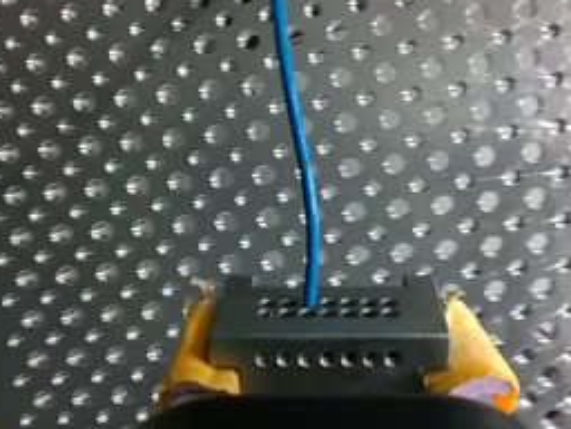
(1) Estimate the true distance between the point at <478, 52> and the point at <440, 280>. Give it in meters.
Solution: approx 0.101 m
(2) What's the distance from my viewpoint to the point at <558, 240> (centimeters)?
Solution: About 29.1 cm from the camera.
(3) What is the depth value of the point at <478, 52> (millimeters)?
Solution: Roughly 289 mm from the viewpoint.
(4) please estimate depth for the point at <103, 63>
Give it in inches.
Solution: Its depth is about 12.4 in.
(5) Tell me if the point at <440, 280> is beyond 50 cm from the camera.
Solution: no
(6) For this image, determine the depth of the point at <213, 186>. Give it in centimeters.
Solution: Depth: 31.2 cm.
